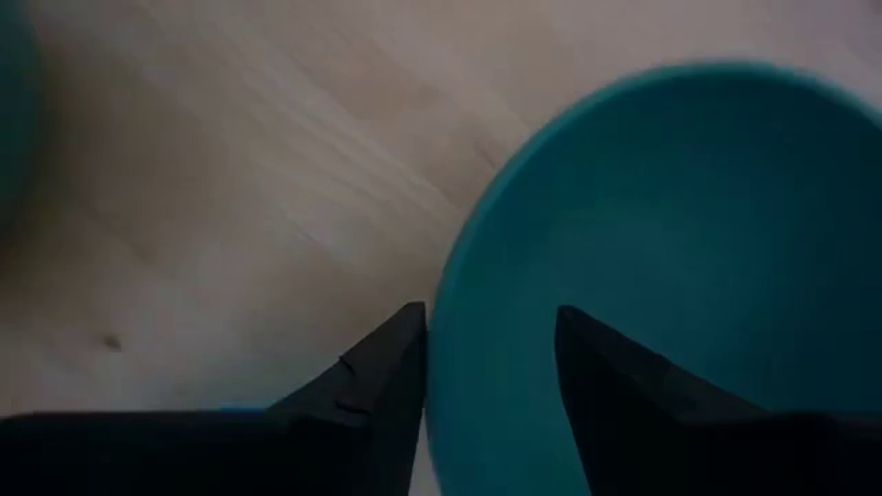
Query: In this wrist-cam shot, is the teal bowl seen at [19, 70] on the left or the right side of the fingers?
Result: Left, no doubt.
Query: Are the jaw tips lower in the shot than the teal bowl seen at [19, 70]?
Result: Yes.
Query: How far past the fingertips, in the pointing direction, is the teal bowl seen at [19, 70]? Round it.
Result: About 6 cm along the axis.
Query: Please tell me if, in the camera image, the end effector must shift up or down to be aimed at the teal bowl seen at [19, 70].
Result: I'd say up.
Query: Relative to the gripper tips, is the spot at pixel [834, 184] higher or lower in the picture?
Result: In the picture, the spot at pixel [834, 184] appears higher than the gripper tips.
